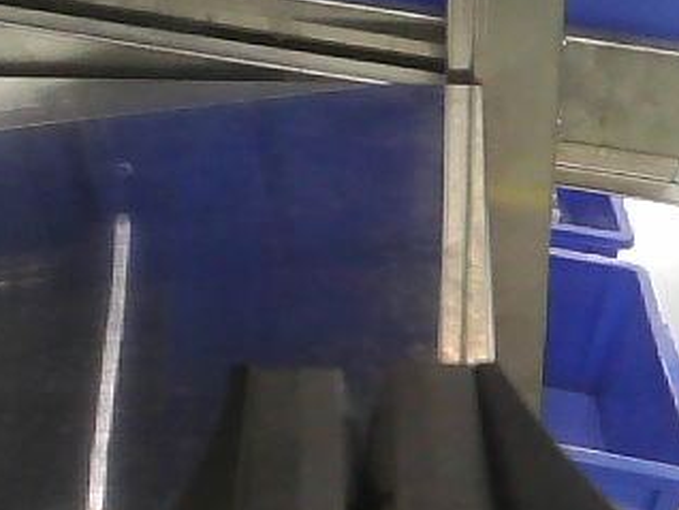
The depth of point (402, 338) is 38.4 centimetres.
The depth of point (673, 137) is 67.5 centimetres.
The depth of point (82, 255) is 43.0 centimetres.
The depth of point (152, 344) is 37.6 centimetres.
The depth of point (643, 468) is 101.9 centimetres.
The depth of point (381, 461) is 10.0 centimetres.
